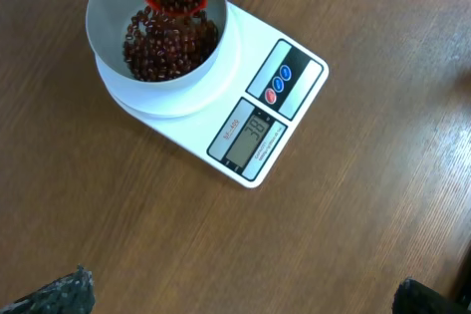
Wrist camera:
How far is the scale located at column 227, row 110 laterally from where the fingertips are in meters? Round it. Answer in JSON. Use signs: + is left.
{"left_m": 0.02}

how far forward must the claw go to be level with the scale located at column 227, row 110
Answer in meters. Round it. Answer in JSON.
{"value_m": 0.25}

